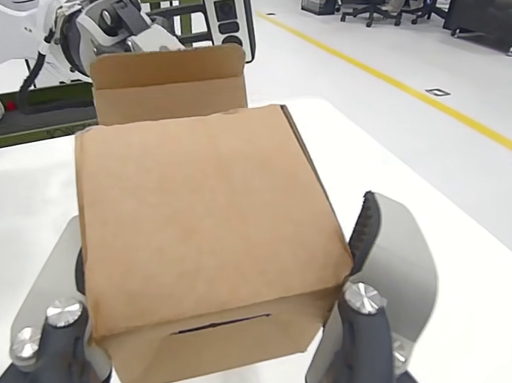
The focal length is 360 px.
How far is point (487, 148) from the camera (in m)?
1.943
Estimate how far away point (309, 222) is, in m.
0.107
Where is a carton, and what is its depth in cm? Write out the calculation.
Location: (216, 253)
Opposite edges: (81, 226), (329, 204)
Size in the image = √((329 - 81)² + (226 - 204)²) = 249 px
Real size ≈ 7.5 cm
Depth = focal length · real size / size in the image = 360 · 7.5 / 249 = 10.8 cm
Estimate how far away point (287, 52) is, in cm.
337.2
